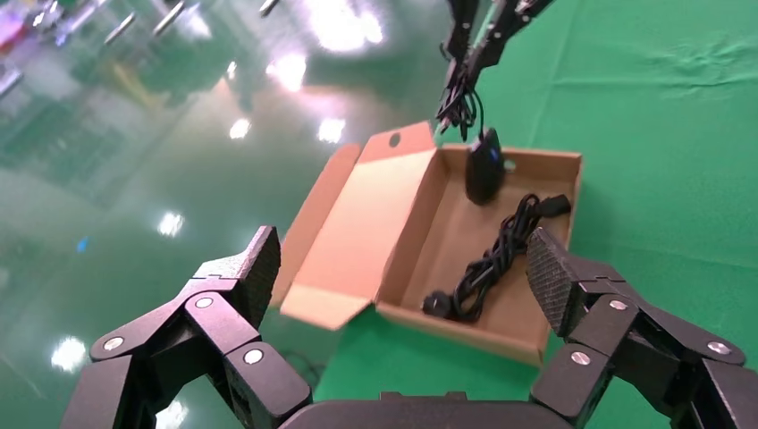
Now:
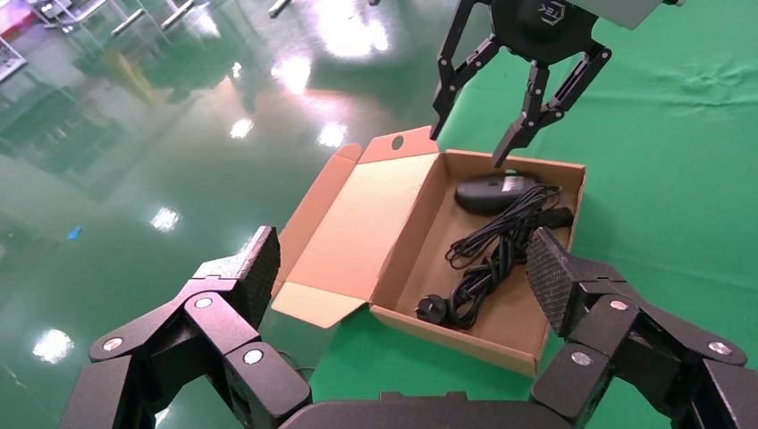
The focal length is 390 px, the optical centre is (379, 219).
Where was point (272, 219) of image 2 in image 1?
[274, 219]
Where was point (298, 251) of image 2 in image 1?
[302, 254]
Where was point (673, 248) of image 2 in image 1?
[672, 233]
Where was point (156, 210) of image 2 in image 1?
[162, 216]
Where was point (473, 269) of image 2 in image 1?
[475, 262]
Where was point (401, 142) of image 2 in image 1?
[398, 140]
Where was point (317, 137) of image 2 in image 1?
[316, 134]
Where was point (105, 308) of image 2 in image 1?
[118, 316]
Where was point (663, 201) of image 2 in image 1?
[661, 186]
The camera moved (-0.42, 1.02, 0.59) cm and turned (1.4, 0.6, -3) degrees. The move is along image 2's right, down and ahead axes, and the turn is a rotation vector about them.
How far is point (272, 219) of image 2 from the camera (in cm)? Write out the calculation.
Same point in image 1: (274, 219)
Lens distortion: small
With the camera's turn undone = (274, 219) rotated by (-1.4, -0.6, 3) degrees = (269, 223)
Shift in y = 223 - 219 = 4 px, too small to triangulate
Depth ~ 67.6 cm
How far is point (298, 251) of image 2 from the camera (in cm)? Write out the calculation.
Same point in image 1: (302, 254)
Lens distortion: small
With the camera's turn undone = (302, 254) rotated by (-1.4, -0.6, 3) degrees = (296, 260)
Shift in y = 260 - 251 = 9 px, too small to triangulate
Depth ~ 57.4 cm
